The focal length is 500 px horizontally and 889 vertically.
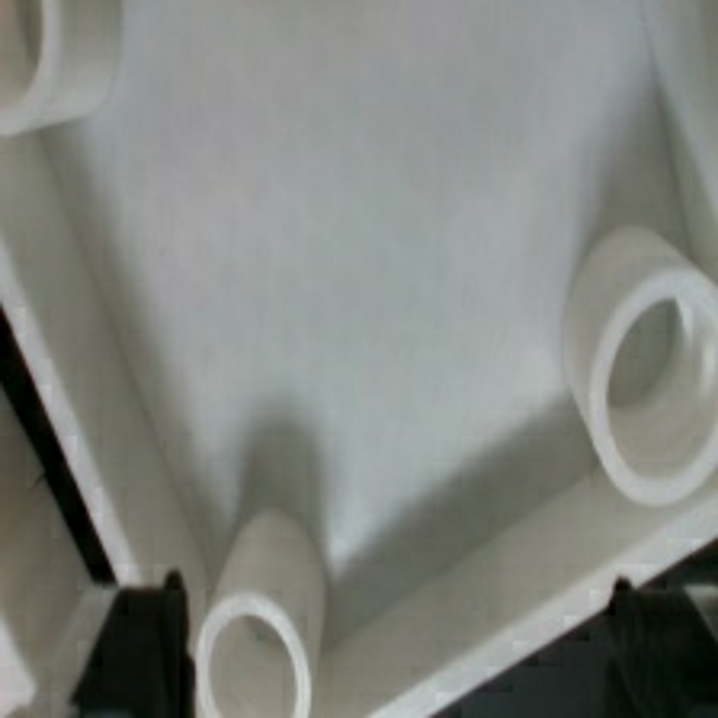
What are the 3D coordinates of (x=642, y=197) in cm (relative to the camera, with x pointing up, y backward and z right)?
(2.4, -13.7, 7.5)

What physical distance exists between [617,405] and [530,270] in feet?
0.11

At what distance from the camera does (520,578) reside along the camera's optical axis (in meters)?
0.15

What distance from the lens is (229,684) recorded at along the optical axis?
17.6 cm

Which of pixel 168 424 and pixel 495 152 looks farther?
pixel 168 424

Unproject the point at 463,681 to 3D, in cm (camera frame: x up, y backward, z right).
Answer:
(-5.4, -14.7, 2.9)

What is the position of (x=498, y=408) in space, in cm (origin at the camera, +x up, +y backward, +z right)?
(-0.9, -15.2, 4.0)

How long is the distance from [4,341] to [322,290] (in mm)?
102

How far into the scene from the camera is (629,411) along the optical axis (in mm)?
144

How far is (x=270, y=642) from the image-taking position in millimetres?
174

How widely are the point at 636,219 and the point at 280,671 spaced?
0.450ft

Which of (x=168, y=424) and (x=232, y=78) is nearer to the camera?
(x=232, y=78)

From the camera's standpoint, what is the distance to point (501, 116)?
13.7 centimetres

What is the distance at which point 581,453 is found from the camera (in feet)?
0.50

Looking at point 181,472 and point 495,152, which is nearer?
point 495,152

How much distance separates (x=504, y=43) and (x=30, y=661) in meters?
0.17

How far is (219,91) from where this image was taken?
142 millimetres

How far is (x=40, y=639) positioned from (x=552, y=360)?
161 millimetres

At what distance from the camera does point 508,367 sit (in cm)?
14.9

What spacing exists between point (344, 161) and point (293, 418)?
0.05m

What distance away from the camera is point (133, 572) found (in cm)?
14.4
